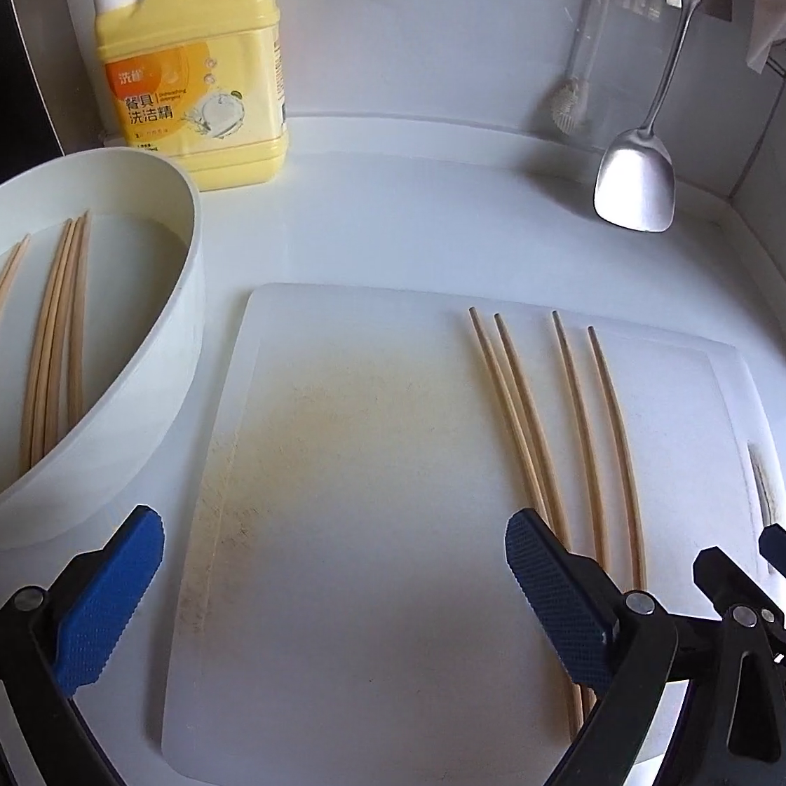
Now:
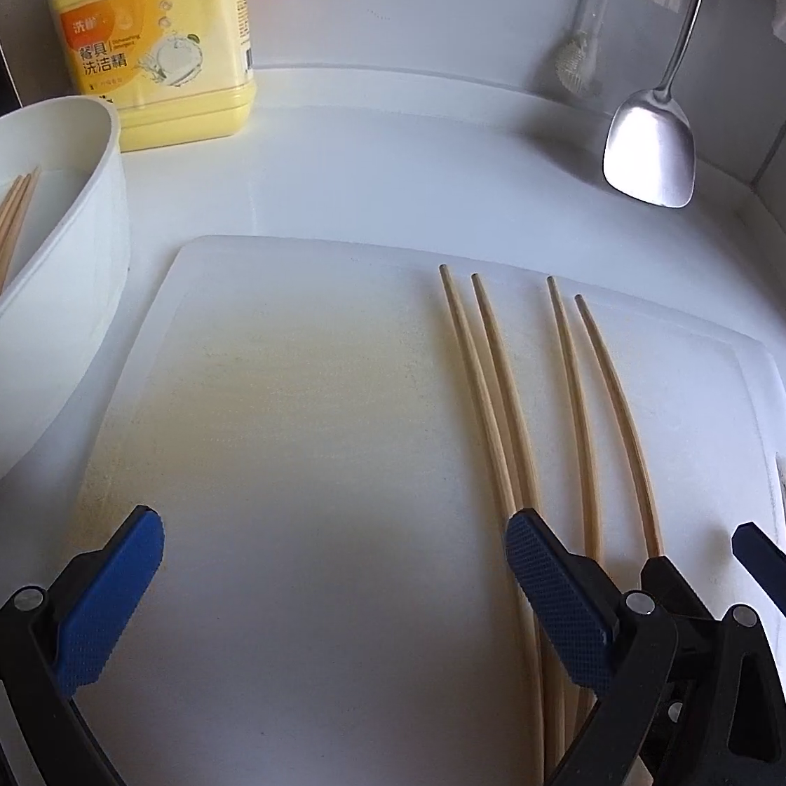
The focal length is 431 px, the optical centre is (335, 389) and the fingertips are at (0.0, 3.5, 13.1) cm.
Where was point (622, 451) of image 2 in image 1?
[615, 454]
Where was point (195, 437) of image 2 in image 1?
[295, 456]
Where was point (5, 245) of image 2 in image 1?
[76, 287]
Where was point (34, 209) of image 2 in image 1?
[96, 253]
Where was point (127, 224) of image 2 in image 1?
[202, 275]
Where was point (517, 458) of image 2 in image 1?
[541, 466]
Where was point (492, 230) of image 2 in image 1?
[504, 269]
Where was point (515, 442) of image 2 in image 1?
[538, 453]
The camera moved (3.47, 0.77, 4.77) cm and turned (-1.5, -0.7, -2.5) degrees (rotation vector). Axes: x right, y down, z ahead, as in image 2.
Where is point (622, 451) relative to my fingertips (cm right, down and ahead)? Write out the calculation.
In image 1: (615, 454)
Lens distortion: too large to triangulate
Depth ~ 15.1 cm
Right of the camera ~ 12.1 cm
Down from the camera ~ 2.6 cm
From the fingertips = (right, down, depth) - fingertips = (12.1, 2.6, 15.1) - (0.0, 3.5, 13.1) = (12.1, -0.9, 2.0) cm
If I closed now, would that point be between the fingertips? no
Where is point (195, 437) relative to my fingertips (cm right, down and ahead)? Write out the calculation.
In image 1: (295, 456)
Lens distortion: small
Without the rotation = (295, 456) rotated by (1.5, 0.7, 2.5) degrees = (298, 443)
Disparity in x = 298 - 195 = 103 px
Pixels from centre = 298 - 335 = -37 px
Depth = (focal length * move right - pixels from centre * move ahead) / disparity = (431 * 3.47 - (-37) * 4.77) / 103 = (1495.57 - (-176.49)) / 103 = 1672.06 / 103 = 16.2 cm
Right of the camera ~ -5.5 cm
Down from the camera ~ 1.9 cm
From the fingertips = (right, down, depth) - fingertips = (-5.5, 1.9, 16.2) - (0.0, 3.5, 13.1) = (-5.5, -1.6, 3.1) cm
If I closed now, would that point be between the fingertips? no
